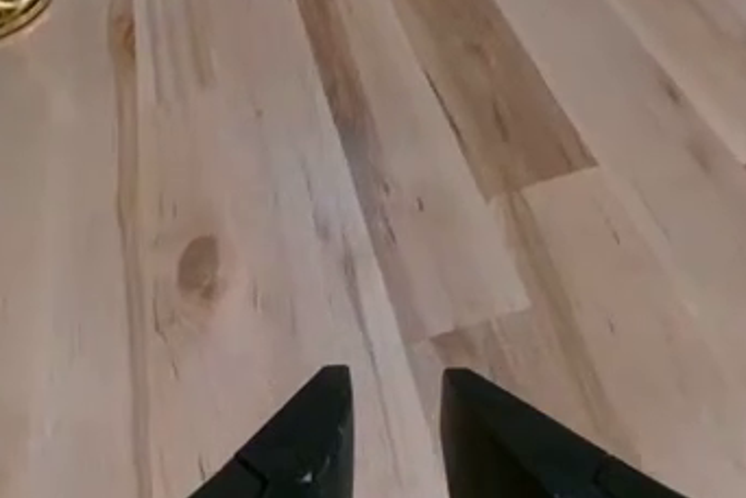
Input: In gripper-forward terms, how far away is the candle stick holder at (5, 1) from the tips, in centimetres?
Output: 35.4 cm forward.
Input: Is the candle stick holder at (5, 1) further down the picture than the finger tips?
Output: No.
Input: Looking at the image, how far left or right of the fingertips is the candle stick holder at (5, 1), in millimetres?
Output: 212 mm to the left, roughly.
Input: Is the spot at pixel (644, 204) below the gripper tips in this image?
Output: No.
